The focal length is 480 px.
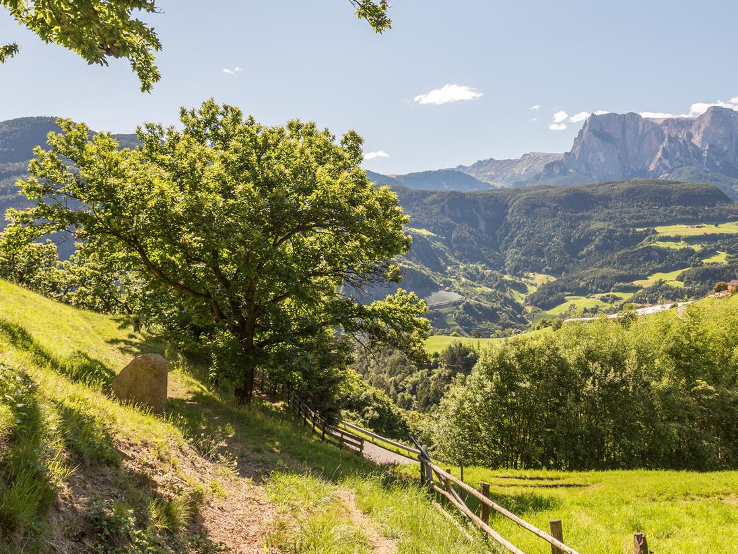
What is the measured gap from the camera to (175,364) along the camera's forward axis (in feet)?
65.3

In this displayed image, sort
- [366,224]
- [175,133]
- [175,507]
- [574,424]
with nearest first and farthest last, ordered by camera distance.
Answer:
[175,507] → [366,224] → [175,133] → [574,424]

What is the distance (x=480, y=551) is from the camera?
884 cm

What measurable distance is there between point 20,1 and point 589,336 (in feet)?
130

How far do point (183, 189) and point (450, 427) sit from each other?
1245 inches

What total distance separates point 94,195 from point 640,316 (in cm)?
5185

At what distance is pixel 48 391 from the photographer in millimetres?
6890

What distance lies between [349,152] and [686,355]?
32448 mm

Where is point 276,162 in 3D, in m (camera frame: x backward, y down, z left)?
(-17.36, -4.22, 3.51)

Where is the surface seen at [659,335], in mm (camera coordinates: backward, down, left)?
(-39916, 4565, -22829)

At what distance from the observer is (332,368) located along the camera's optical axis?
2006 centimetres

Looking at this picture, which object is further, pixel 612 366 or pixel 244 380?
pixel 612 366

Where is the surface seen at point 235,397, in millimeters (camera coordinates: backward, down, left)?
(-19469, 4916, 5600)

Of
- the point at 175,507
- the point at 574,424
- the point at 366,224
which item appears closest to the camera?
the point at 175,507

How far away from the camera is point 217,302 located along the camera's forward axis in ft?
59.7

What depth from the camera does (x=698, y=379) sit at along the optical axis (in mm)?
36719

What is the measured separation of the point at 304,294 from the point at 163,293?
5825 mm

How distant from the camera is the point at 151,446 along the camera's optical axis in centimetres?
778

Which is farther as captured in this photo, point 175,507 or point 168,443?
point 168,443

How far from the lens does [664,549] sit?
1228 cm

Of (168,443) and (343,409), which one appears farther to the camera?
(343,409)

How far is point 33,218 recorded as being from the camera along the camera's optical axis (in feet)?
51.2

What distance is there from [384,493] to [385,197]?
10517 mm
